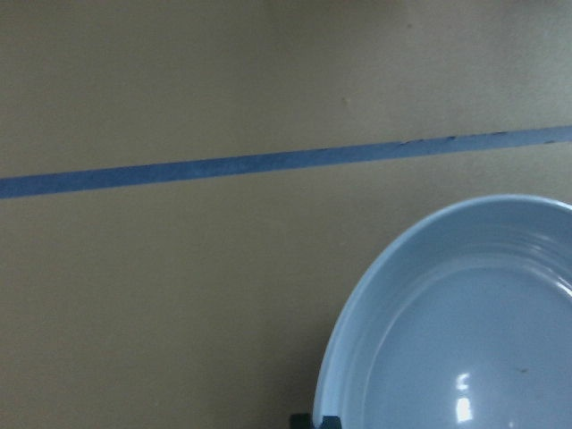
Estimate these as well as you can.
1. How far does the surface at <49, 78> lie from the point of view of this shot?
0.203 metres
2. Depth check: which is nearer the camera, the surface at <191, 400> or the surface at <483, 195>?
the surface at <191, 400>
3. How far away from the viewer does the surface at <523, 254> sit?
0.201 metres
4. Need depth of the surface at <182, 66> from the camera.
0.217 metres
